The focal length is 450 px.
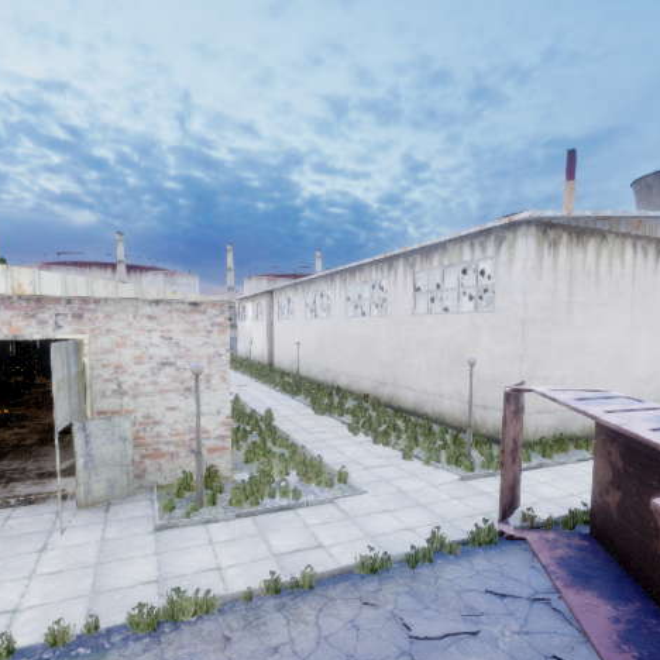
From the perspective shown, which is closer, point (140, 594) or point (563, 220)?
point (140, 594)

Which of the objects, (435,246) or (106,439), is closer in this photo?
(106,439)

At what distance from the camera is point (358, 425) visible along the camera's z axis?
19.7 meters

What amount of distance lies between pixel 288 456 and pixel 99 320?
6.47 m

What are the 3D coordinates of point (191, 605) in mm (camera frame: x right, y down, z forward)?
(-2049, 4089, 6396)

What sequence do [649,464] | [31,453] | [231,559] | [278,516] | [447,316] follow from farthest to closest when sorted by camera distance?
1. [447,316]
2. [31,453]
3. [278,516]
4. [231,559]
5. [649,464]

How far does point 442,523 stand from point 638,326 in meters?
13.6

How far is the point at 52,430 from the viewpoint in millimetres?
18231

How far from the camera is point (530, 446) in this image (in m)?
15.6

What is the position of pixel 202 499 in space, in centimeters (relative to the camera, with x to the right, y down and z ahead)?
(-303, 409, 1054)

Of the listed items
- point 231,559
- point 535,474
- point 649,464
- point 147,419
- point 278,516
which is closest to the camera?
point 649,464

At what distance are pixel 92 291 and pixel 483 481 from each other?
11.4 meters

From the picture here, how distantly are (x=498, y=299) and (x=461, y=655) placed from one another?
42.6ft

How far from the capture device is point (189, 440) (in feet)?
40.8

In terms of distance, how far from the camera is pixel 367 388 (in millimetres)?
26227

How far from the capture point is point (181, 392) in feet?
40.5

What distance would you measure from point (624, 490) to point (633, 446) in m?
0.87

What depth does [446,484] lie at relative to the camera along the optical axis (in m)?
12.0

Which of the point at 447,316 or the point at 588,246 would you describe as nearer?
the point at 588,246

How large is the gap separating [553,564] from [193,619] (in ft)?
20.0

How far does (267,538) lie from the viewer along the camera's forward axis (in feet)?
29.2

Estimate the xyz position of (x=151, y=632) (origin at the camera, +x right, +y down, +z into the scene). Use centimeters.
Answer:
(-252, 429, 611)

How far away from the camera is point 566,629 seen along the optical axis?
5.99 m
